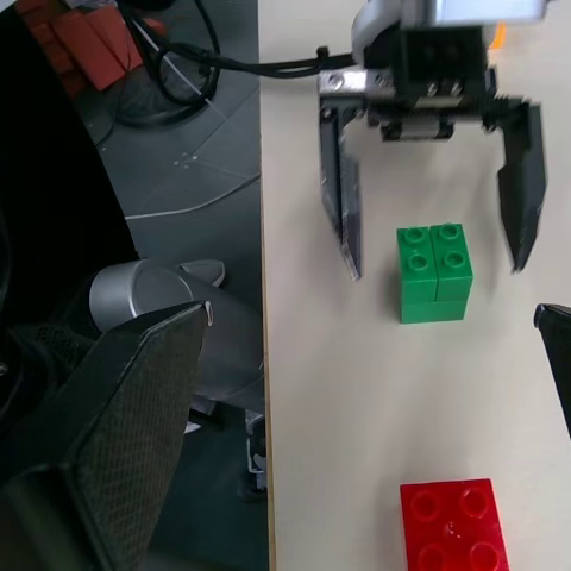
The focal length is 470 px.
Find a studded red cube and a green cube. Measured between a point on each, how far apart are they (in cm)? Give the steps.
Studded red cube: at (452, 528), depth ≈ 14.9 cm
Green cube: at (415, 249), depth ≈ 20.9 cm
Gap in the image plane ≈ 9.4 cm
Depth gap = 20.9 - 14.9 = 6.0 cm
Distance = √(gap in the image plane² + depth gap²) = √(9.4² + 6.0²) = 11.2 cm
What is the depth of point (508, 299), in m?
0.235
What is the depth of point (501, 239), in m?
0.255
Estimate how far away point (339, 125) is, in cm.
21.8
